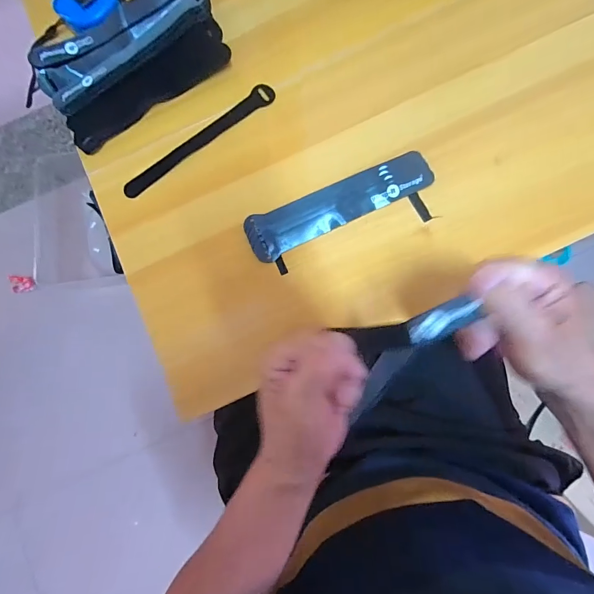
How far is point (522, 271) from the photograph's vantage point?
25.1 cm

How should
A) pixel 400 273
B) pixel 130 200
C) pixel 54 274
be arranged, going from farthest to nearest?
pixel 54 274 > pixel 130 200 > pixel 400 273

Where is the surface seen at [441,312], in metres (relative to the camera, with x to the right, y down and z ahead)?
(0.099, 0.010, 0.259)

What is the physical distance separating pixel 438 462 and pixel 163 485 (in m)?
0.891

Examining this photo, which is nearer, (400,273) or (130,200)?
(400,273)

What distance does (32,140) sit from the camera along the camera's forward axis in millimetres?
1009

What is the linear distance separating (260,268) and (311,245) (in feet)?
0.191

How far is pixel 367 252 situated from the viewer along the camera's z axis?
1.266 feet

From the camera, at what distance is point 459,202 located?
0.388 meters

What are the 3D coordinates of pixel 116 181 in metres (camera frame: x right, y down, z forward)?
(-0.200, -0.129, 0.419)

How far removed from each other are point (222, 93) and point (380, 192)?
214mm

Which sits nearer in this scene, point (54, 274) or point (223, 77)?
point (223, 77)

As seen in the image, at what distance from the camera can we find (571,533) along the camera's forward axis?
38.2cm

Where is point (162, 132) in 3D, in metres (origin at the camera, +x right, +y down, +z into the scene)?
(-0.153, -0.187, 0.431)

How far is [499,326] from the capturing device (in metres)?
0.254

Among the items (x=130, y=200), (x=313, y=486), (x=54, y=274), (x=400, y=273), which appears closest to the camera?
(x=313, y=486)

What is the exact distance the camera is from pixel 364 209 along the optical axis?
39.7 cm

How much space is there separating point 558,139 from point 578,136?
0.018m

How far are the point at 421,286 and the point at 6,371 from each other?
3.524ft

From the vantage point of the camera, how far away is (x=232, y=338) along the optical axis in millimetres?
383

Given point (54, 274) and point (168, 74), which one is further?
point (54, 274)

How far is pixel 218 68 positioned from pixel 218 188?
0.143 m

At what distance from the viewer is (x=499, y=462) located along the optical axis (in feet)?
1.275
